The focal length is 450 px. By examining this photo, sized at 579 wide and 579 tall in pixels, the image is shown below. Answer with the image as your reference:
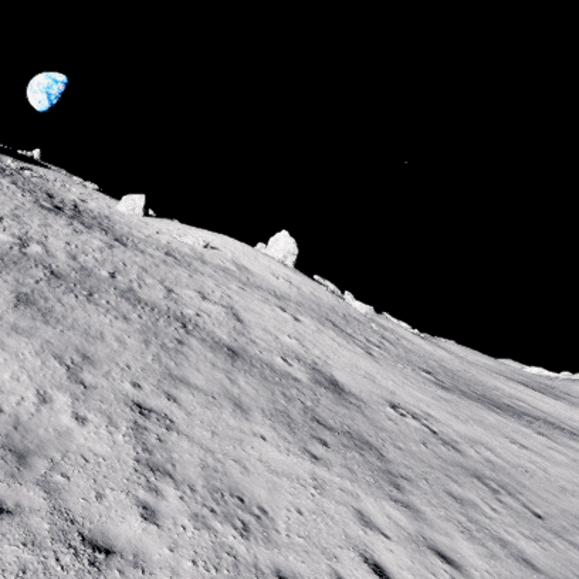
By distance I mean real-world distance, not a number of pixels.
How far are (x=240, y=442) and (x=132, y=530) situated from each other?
393 cm

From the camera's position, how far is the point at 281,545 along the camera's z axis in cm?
778

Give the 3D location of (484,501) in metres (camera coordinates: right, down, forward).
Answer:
(5.22, 5.68, 12.57)

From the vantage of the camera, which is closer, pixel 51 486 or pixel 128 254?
pixel 51 486

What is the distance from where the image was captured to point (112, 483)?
7.57 metres

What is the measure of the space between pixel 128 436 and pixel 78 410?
117 centimetres

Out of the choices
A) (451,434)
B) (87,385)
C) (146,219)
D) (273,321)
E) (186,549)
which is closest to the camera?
(186,549)

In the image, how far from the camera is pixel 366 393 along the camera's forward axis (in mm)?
17951

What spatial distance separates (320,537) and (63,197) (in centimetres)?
3773

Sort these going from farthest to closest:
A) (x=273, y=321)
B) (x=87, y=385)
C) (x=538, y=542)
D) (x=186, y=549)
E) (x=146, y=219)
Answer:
(x=146, y=219) > (x=273, y=321) > (x=538, y=542) > (x=87, y=385) > (x=186, y=549)

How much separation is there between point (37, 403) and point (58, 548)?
142 inches

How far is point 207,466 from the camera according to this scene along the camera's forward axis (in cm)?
913

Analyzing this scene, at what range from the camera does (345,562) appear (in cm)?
802

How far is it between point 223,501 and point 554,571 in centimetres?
777

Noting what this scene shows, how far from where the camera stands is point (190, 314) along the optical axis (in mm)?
18859

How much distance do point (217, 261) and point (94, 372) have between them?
80.0ft

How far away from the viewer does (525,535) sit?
11591 mm

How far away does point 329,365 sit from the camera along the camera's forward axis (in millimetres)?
19862

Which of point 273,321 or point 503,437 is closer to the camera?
point 503,437

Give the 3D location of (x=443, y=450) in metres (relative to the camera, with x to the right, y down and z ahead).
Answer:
(4.98, 5.21, 15.11)

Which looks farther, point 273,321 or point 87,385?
point 273,321

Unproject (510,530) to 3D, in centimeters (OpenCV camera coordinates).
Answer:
(541, 590, 1156)

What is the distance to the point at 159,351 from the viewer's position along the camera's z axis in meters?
13.8
